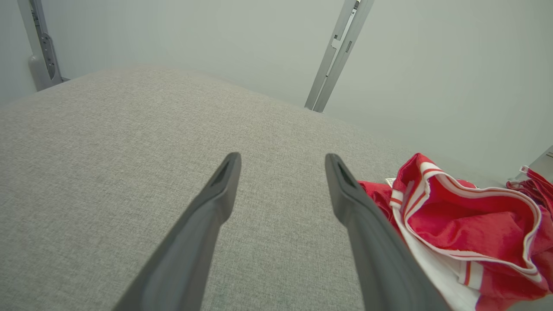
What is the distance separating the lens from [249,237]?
0.629ft

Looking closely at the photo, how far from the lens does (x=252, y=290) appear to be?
0.163m

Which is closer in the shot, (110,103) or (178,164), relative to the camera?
(178,164)

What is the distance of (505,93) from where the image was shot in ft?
2.280

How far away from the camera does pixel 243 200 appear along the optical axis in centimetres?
21.8

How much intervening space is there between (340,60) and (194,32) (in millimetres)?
499

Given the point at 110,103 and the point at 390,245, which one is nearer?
the point at 390,245

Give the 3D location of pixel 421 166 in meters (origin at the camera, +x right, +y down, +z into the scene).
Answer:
(0.138, 0.017, 0.198)

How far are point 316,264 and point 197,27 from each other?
77.3 centimetres

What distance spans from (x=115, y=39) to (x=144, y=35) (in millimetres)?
118

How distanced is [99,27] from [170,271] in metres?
1.001

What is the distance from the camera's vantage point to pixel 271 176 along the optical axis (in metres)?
0.254

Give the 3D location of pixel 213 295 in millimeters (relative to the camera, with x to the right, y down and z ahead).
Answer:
(-48, 111, 154)

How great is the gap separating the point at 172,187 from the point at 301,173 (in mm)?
151

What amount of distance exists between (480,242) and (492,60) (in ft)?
2.532

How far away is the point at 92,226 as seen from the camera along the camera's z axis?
0.539 ft

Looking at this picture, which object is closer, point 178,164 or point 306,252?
point 306,252

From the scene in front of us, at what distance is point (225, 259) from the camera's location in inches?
6.83

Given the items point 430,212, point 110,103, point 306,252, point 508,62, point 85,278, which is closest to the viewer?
point 85,278

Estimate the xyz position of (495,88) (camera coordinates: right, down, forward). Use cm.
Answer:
(75.7, -20.6, 69.0)

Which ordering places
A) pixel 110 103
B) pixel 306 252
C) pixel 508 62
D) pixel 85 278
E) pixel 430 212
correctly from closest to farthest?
pixel 85 278
pixel 306 252
pixel 430 212
pixel 110 103
pixel 508 62

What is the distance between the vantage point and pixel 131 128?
0.257 metres

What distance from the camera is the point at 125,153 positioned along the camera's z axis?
226 mm
